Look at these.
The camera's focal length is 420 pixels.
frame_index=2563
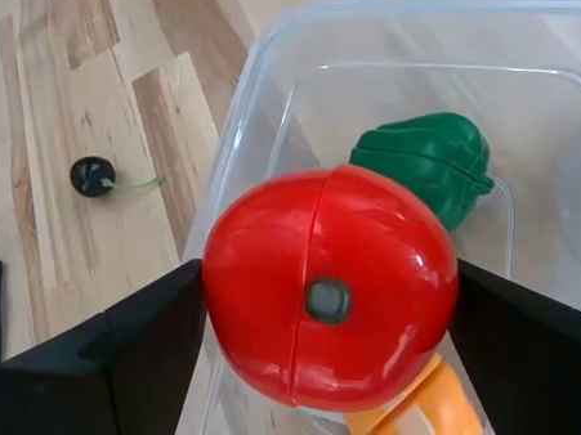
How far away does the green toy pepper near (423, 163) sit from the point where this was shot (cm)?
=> 15.7 centimeters.
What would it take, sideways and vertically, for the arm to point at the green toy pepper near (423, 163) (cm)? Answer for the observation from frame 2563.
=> Right: 4.0 centimeters; up: 1.5 centimeters.
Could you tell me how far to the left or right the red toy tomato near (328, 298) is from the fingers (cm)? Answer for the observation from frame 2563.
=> Left: 0.3 centimeters.
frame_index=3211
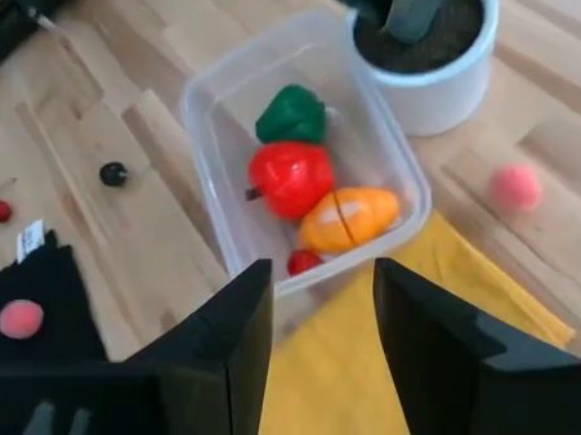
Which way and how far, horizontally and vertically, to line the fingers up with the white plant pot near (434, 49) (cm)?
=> Right: 7.8 centimeters; up: 5.5 centimeters.
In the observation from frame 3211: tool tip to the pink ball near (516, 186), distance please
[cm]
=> 20.6 centimeters.
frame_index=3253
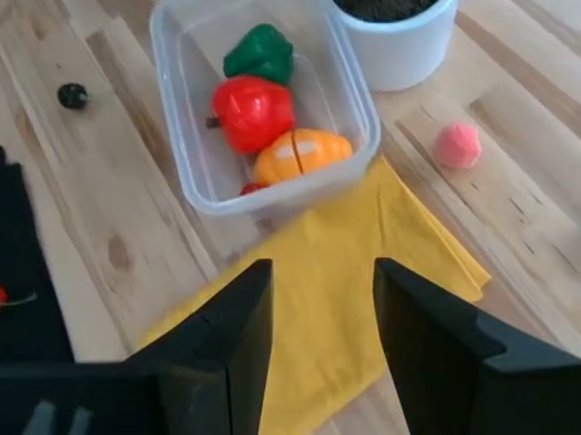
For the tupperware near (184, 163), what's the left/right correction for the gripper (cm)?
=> Left: 7.5 centimeters.
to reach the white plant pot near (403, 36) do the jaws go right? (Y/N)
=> Y.
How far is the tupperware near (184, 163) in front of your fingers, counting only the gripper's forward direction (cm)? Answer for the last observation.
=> 15.3 centimeters.
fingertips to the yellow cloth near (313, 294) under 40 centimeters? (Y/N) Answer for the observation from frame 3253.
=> Y.
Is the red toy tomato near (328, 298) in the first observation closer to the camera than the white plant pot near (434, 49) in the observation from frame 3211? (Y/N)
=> Y.
